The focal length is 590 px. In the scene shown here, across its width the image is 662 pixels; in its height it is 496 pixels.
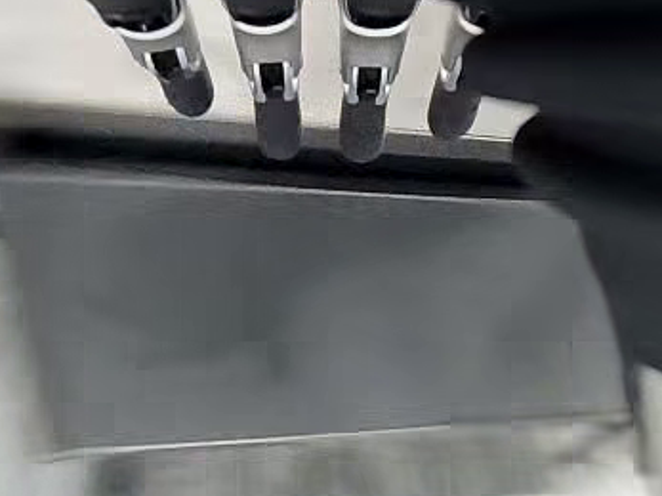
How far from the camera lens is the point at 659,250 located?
76 millimetres

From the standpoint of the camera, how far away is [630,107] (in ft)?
0.201

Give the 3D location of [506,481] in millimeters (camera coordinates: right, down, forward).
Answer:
(239, 318, 827)

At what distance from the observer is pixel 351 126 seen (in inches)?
6.38

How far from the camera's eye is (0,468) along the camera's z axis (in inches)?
28.76

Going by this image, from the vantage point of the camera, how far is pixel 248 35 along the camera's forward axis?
0.122 metres

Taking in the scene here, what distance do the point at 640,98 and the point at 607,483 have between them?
3.068 ft

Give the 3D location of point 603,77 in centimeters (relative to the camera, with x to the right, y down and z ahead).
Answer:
(2.8, -1.8, 6.1)

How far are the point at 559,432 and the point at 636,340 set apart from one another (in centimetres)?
88.6

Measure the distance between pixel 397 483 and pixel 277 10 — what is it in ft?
2.556

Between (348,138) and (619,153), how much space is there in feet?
0.347

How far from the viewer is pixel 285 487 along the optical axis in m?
0.771

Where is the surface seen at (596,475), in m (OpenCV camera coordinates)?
(0.374, 0.321, 0.856)

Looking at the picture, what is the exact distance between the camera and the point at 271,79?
0.458 ft

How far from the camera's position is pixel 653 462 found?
113mm

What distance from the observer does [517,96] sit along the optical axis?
0.073m
